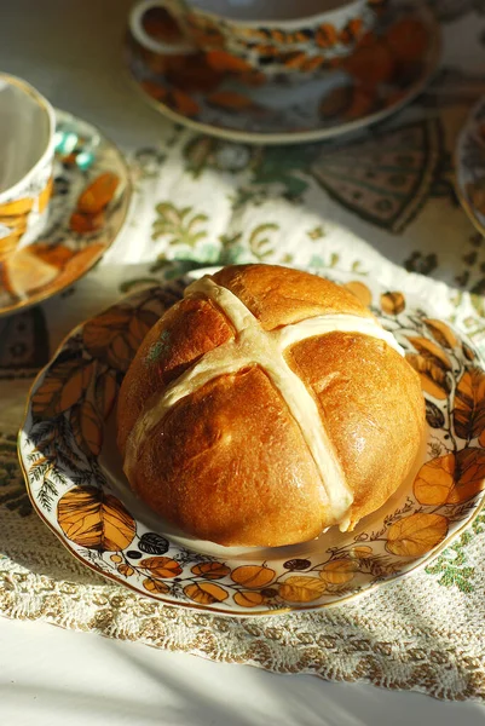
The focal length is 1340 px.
Side to side, the width of the baked bun at 267,410 is about 0.095 m.
The baked bun at 267,410 sits 0.407 m from the camera.
